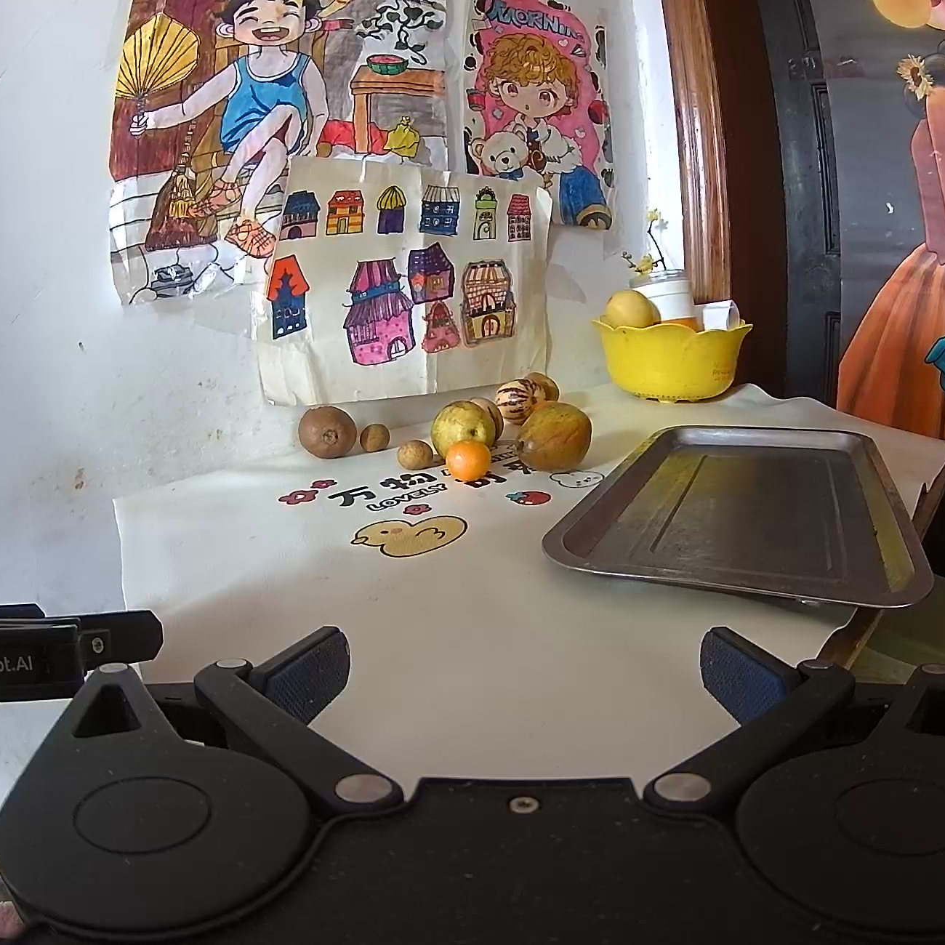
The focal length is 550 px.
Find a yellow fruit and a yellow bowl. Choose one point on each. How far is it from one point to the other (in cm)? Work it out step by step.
Yellow fruit: at (556, 435), depth ≈ 40.2 cm
Yellow bowl: at (657, 362), depth ≈ 62.1 cm
Gap in the image plane ≈ 17.8 cm
Depth gap = 62.1 − 40.2 = 21.9 cm
Total distance = √(gap in the image plane² + depth gap²) = √(17.8² + 21.9²) = 28.2 cm
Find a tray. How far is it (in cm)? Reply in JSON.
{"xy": [754, 509], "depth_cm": 33.9}
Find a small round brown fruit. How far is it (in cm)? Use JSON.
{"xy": [326, 431], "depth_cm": 47.0}
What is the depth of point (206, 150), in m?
0.37
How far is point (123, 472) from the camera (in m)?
0.41
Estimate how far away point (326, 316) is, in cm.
50.2
